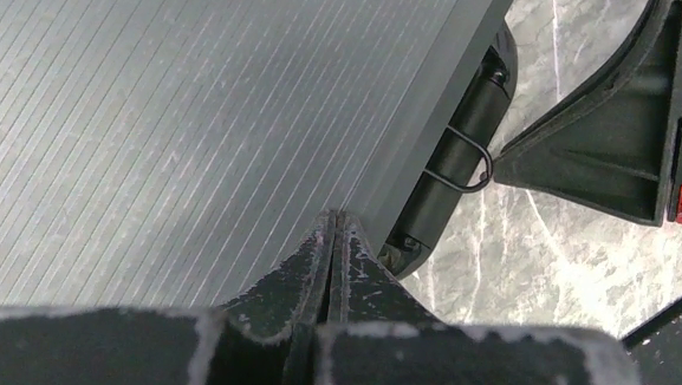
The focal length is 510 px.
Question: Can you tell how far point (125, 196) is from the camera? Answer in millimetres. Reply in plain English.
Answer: The distance between the lens and point (125, 196) is 139 millimetres.

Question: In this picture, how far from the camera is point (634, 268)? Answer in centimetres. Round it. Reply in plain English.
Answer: The camera is separated from point (634, 268) by 31 centimetres.

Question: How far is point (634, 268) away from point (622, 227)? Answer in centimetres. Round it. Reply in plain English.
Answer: Measured in 3D, the distance from point (634, 268) to point (622, 227) is 3 centimetres.

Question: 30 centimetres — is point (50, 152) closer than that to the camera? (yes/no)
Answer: yes

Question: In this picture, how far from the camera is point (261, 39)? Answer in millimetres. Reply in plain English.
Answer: From the viewpoint of this photo, point (261, 39) is 144 millimetres away.

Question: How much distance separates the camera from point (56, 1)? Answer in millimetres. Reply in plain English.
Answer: The range from the camera to point (56, 1) is 130 millimetres.

